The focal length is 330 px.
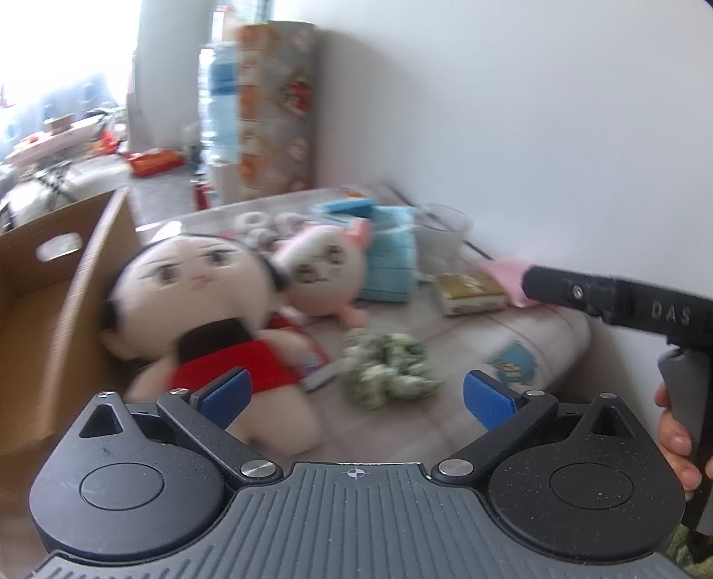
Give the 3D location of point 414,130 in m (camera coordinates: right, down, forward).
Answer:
(0.098, -0.287, 0.536)

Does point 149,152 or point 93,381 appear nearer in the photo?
point 93,381

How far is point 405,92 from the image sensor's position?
20.46 inches

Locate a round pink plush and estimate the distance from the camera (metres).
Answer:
[324,270], 0.302 metres

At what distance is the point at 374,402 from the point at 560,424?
17.5 cm

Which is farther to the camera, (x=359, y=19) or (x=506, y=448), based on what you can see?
(x=359, y=19)

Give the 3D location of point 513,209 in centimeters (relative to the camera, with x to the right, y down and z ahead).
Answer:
(21.3, -11.6, 41.6)

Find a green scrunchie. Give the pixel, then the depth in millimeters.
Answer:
(385, 368), 254 millimeters

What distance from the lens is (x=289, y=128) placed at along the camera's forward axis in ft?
2.385

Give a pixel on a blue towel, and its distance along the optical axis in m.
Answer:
(387, 263), 0.364 m

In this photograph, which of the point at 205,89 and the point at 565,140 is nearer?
the point at 565,140

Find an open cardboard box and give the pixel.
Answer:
[49, 285]

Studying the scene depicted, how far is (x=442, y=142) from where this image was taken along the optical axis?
1.610ft

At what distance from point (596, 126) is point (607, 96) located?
1.61 inches

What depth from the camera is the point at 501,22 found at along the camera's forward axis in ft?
1.018

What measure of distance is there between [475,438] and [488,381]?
0.151m

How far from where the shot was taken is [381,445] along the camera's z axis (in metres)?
0.223

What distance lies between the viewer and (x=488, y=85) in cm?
37.8

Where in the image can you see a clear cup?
(444, 236)

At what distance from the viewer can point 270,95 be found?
0.654 m

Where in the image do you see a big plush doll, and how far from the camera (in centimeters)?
(200, 285), 21.8 centimeters

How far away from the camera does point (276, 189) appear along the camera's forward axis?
2.668 feet

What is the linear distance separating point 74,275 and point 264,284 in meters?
0.345
